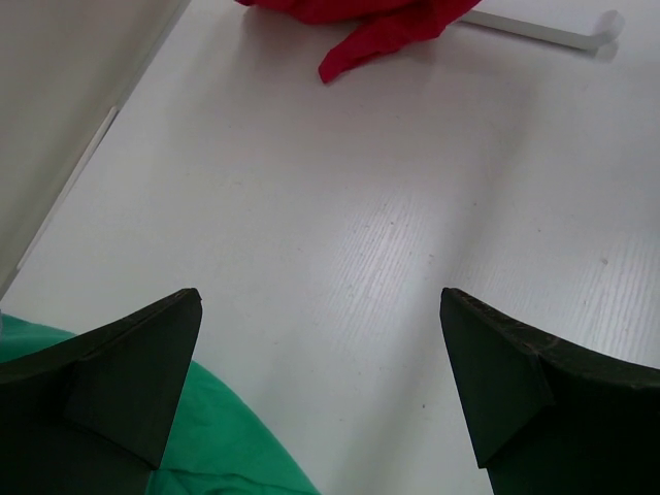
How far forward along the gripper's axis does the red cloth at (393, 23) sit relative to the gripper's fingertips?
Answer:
approximately 39.3 centimetres
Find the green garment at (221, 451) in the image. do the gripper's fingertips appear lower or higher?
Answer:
higher
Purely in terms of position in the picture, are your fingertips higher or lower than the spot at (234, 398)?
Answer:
higher
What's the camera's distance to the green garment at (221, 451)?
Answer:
approximately 36.1 centimetres
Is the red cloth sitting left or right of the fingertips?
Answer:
right
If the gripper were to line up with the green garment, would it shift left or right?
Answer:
left
